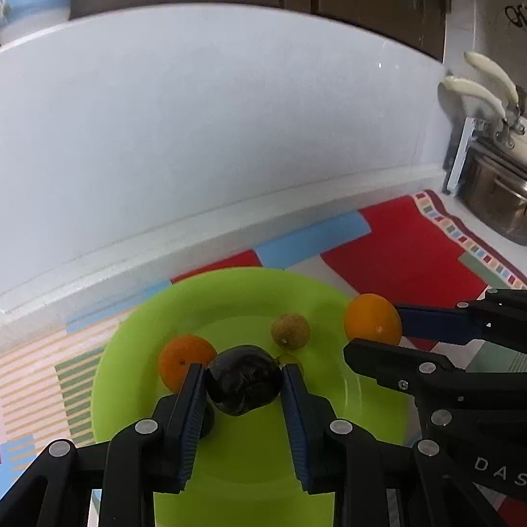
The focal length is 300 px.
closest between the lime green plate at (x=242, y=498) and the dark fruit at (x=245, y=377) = dark fruit
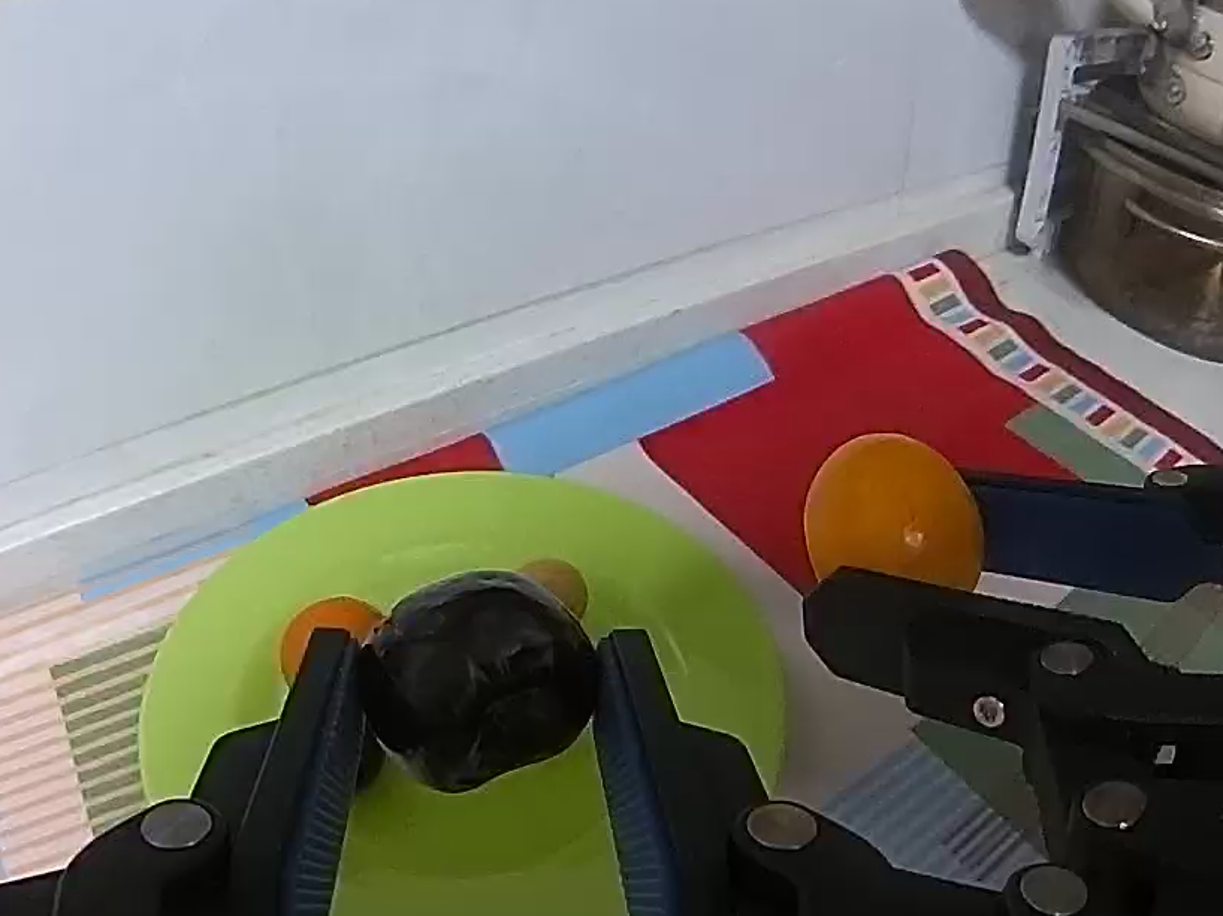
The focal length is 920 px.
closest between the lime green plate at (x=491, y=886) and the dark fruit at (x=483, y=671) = dark fruit
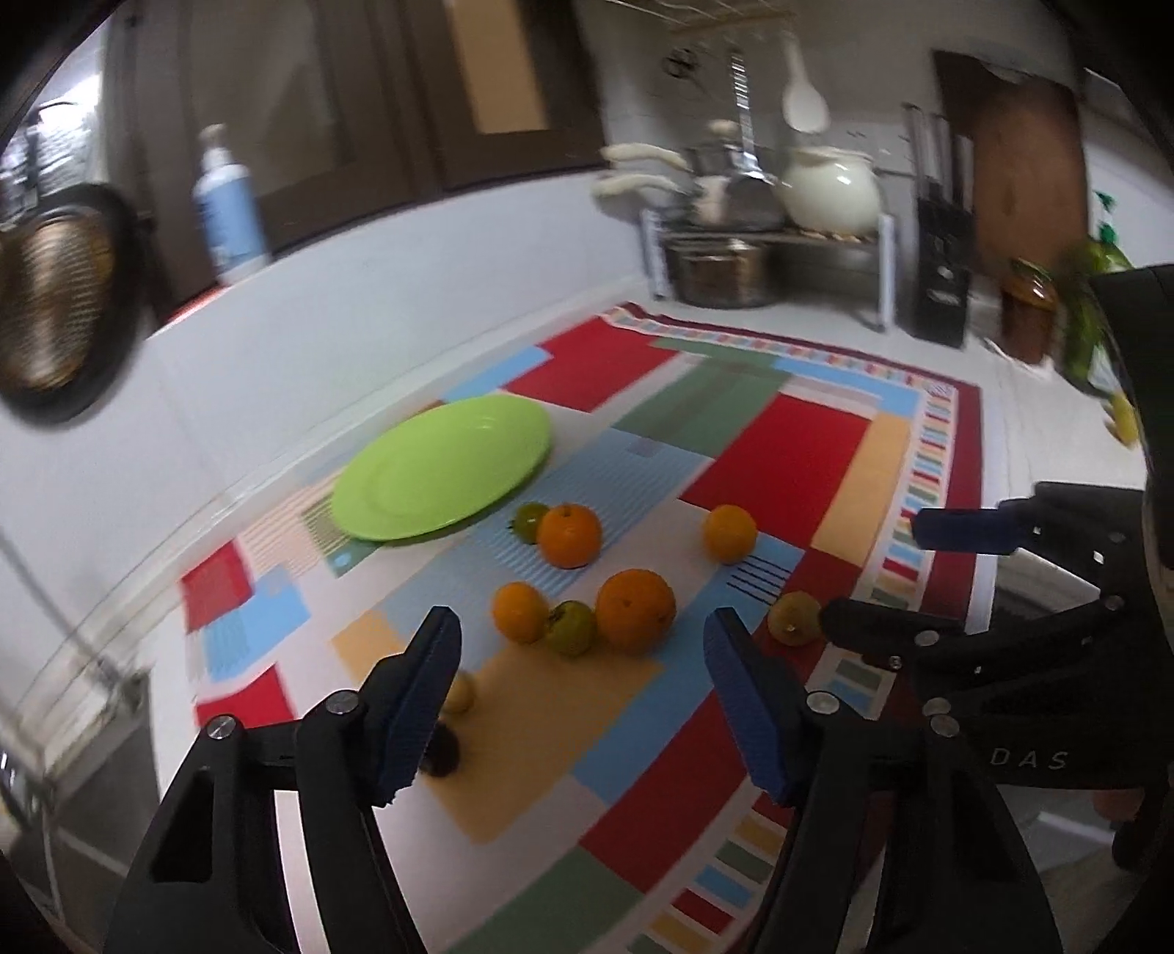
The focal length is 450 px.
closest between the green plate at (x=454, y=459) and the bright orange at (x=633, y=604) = bright orange
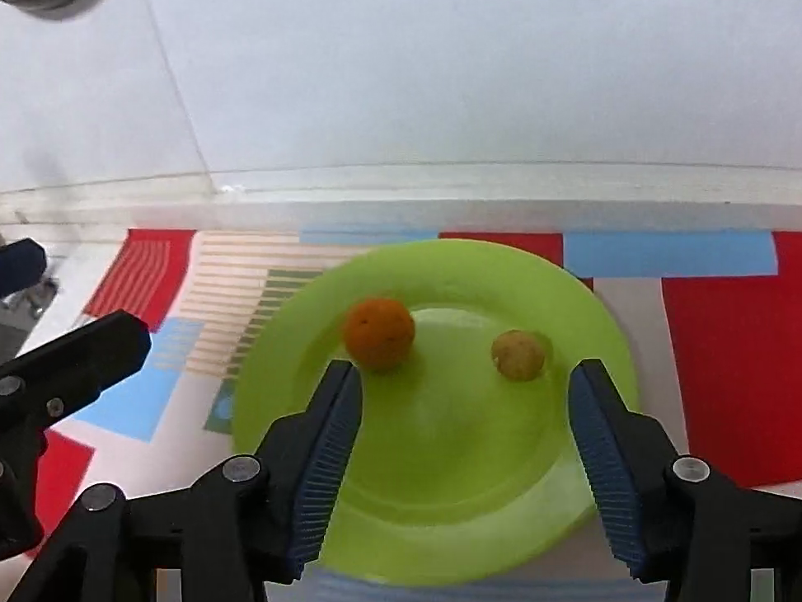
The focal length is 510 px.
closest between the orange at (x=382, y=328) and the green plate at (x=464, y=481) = green plate
